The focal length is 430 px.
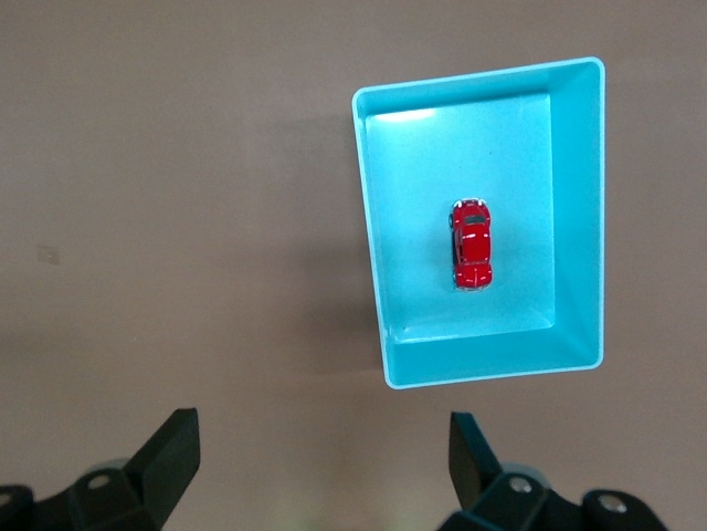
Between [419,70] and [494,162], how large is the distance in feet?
0.46

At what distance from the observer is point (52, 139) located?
1.735 ft

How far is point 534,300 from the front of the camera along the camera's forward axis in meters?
0.55

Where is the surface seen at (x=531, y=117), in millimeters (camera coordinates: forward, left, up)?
(504, -208, 177)

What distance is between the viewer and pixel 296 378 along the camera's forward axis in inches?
23.25

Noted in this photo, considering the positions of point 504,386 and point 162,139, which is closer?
point 162,139

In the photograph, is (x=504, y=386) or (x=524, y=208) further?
(x=504, y=386)

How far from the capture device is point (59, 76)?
0.51 m

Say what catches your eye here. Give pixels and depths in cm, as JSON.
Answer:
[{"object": "box", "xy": [577, 211], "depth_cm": 46.9}, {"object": "toy", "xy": [472, 245], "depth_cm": 50.4}]

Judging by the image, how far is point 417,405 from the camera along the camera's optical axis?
0.59 meters

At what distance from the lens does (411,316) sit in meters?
0.56

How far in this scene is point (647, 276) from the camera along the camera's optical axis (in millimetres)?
543

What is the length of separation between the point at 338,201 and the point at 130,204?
0.27m

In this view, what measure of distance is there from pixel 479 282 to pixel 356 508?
391 mm

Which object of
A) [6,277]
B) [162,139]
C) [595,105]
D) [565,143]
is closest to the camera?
[595,105]

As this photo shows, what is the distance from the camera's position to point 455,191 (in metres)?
0.53

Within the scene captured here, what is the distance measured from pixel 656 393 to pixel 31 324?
0.86 m

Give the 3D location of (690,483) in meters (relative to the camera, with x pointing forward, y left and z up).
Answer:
(0.608, -0.479, -0.310)
